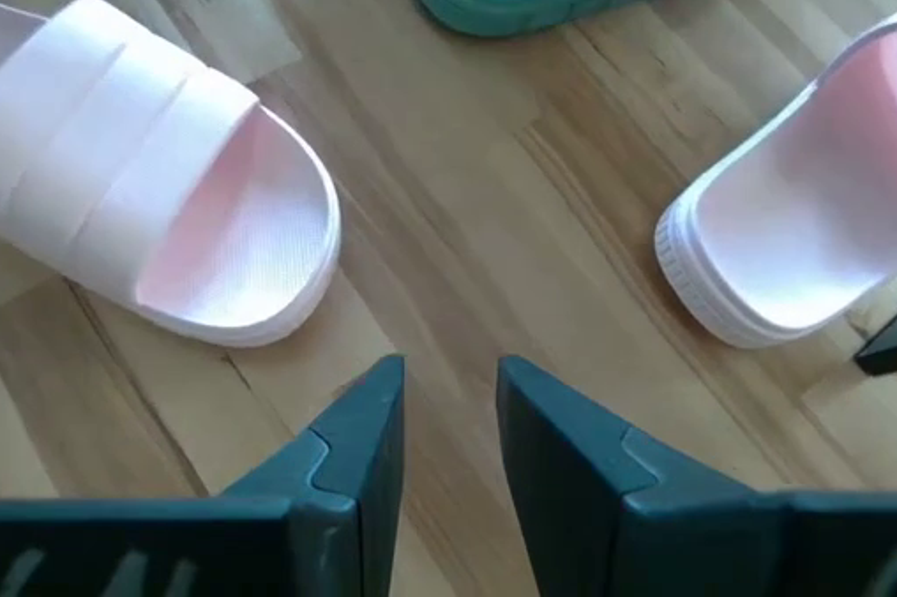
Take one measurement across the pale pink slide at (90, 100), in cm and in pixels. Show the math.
True size: about 8.6 cm
Edge pixels: (11, 242), (135, 22)
Size in the image = sqrt((135 - 11)^2 + (242 - 22)^2) = 253 px
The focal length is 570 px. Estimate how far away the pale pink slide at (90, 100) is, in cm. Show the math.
Depth = focal length * true size / size in the image = 570 * 8.6 / 253 = 19.4 cm
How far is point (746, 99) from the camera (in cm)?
29.7
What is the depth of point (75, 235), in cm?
18.3
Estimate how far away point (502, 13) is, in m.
0.274
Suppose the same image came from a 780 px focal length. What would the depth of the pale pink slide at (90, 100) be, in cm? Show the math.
Depth = focal length * true size / size in the image = 780 * 8.6 / 253 = 26.5 cm
